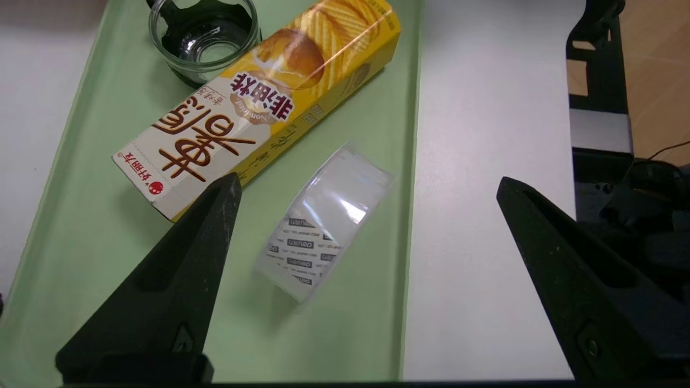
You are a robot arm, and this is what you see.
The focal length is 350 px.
What width must the gripper clear to close on the roll seen at [323, 220], in centimeters? Leave out the unit.
=> 3.5
Please, the length of the roll seen at [323, 220], in centimeters? Leave out the unit.
=> 8.5
Which is further off, the dish seen at [201, 35] or the roll seen at [323, 220]?
=> dish
The box seen at [259, 108] and the roll seen at [323, 220]: distance, in centimeters? Leave out the unit.
=> 9.7
